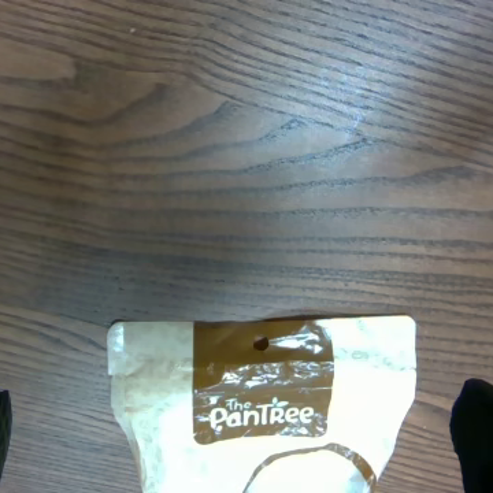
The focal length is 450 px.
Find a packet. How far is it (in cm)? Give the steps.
Position in the image: (260, 404)
Edge pixels: (113, 410), (409, 403)
Span in pixels = √((409 − 113)² + (410 − 403)²) = 296 px
Real span ≈ 15.3 cm
Distance from the camera = focal length × real span / span in pixels = 450 × 15.3 / 296 = 23.3 cm
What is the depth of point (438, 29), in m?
0.187
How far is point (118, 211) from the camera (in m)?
0.209
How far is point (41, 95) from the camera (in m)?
0.194
